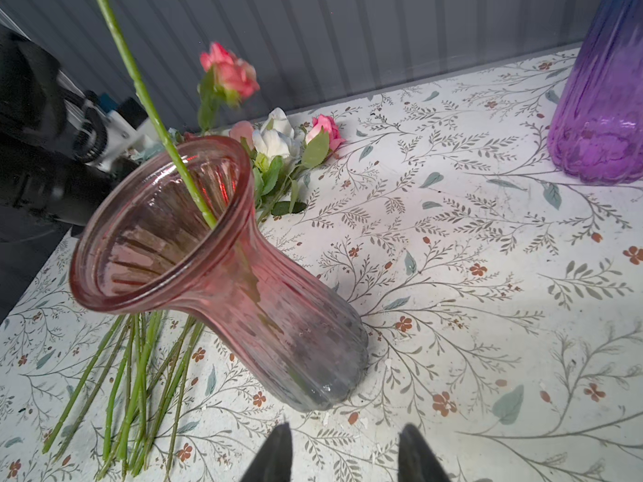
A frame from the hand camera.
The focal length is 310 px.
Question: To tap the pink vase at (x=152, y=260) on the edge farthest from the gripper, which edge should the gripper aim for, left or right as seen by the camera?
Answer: left

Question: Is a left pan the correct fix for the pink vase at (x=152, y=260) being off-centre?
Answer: yes

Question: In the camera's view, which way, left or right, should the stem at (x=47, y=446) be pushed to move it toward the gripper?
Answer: right

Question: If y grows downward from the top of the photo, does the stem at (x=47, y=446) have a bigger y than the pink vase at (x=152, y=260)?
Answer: yes

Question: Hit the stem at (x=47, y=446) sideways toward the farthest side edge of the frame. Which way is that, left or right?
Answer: right

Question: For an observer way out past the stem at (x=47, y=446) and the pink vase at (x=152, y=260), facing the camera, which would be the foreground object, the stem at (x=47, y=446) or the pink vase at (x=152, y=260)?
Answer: the stem

